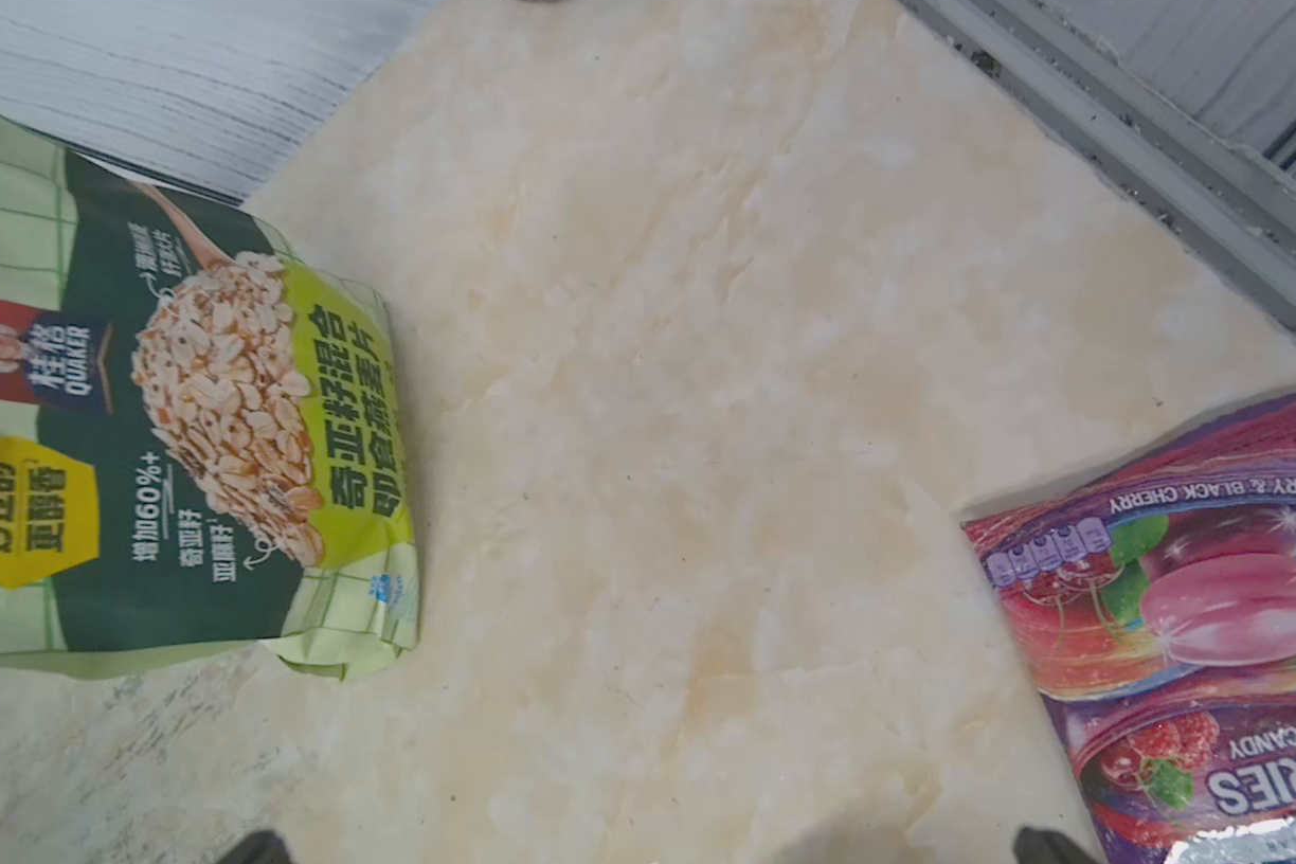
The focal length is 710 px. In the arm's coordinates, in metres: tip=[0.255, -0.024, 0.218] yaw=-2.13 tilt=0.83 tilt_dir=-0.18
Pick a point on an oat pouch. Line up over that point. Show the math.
Oat pouch: pixel (130, 489)
Spot straight below the gripper: (868, 728)
Error right in the image ≈ -0.239 m
Error up in the image ≈ 0.076 m
Image right, in the arm's axes = (cos(yaw), sin(yaw)) = (cos(-2.13), sin(-2.13)) = (-0.531, -0.848)
Image up, in the arm's axes = (-sin(yaw), cos(yaw)) = (0.848, -0.531)
Move = error right · image right + error up · image up = -0.239 · (-0.531, -0.848) + 0.076 · (0.848, -0.531) = (0.191, 0.162) m
New position = tip + move = (0.255, -0.024) + (0.191, 0.162) = (0.446, 0.138) m
Distance to move = √(0.191² + 0.162²) = 0.250 m
Lined up already (within 0.02 m)? 0.250 ≥ 0.02, so no
